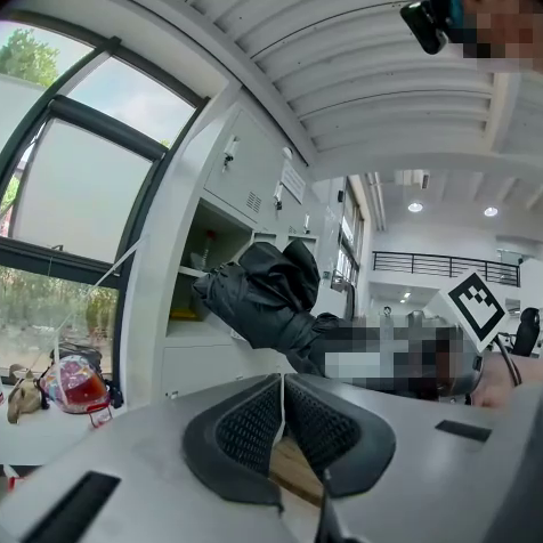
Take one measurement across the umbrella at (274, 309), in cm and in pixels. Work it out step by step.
Actual span ≈ 11.8 cm
Edges: (247, 341), (315, 262)
Span in pixels = √((315 − 247)² + (341 − 262)²) = 104 px
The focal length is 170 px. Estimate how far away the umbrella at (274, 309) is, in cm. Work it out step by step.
Distance = focal length × actual span / span in pixels = 170 × 11.8 / 104 = 19.3 cm
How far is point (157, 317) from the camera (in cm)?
39.7
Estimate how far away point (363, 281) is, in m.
5.696
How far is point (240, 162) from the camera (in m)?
0.533
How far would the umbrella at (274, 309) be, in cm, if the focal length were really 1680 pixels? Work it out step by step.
Distance = focal length × actual span / span in pixels = 1680 × 11.8 / 104 = 190.6 cm
